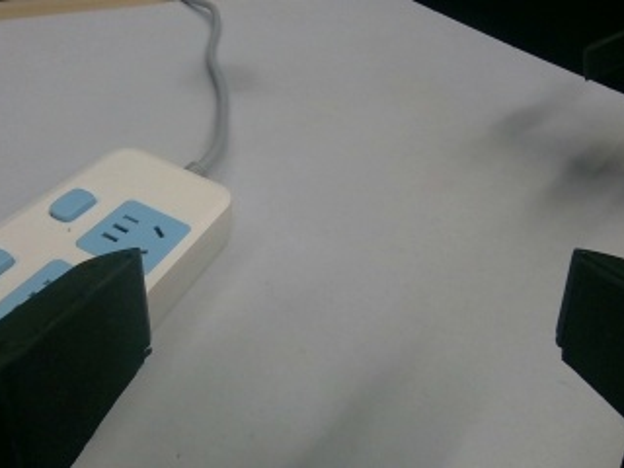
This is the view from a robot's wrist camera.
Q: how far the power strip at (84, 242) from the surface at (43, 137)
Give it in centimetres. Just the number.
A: 12.5
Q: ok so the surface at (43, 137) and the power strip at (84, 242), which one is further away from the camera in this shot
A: surface at (43, 137)
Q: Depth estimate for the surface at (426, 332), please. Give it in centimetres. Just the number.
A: 20.9
